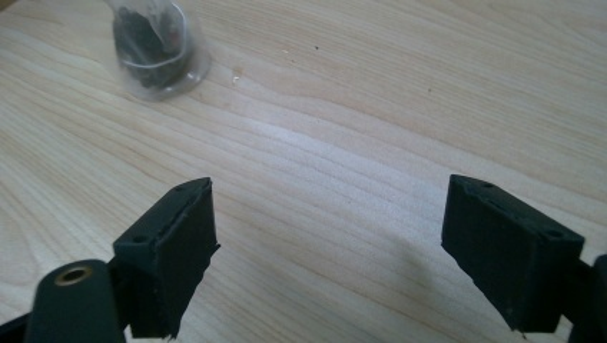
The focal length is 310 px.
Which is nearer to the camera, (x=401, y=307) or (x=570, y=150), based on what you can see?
(x=401, y=307)

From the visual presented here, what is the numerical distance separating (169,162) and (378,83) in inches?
4.24

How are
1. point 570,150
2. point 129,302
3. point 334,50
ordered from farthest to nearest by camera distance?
point 334,50, point 570,150, point 129,302

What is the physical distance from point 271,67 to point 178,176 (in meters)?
0.075

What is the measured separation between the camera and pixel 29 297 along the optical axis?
0.116m

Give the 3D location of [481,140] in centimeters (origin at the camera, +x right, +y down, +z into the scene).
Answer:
(8.0, -1.4, 13.8)

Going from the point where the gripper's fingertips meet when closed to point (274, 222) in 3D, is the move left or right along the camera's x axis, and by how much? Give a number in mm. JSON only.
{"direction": "left", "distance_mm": 20}

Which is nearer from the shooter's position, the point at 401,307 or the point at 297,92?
the point at 401,307

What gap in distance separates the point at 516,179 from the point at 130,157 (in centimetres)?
17.0

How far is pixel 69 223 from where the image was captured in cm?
13.1

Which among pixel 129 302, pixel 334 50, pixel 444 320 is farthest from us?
pixel 334 50

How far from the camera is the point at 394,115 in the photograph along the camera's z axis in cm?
14.7

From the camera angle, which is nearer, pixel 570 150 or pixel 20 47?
pixel 570 150

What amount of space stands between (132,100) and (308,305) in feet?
0.439

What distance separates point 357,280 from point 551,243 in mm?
66

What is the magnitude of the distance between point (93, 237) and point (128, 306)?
0.083m

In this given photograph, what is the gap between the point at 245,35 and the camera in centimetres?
17.9

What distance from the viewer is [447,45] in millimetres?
166

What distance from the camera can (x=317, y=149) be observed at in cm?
14.1

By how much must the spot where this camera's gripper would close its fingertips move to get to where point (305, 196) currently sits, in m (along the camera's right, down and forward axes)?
(-0.008, 0.004, 0.018)

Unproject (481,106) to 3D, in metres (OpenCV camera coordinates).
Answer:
(0.084, -0.031, 0.146)

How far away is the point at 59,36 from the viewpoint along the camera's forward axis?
18.9 cm

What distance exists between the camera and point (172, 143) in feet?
0.481

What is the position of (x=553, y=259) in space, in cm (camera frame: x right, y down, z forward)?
(5.0, 1.8, 6.2)

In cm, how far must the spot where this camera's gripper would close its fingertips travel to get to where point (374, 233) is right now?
2.8

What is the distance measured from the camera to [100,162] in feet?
0.473

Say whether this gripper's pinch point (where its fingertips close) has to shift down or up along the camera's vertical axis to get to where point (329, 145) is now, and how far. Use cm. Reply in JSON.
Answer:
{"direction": "up", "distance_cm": 1.8}
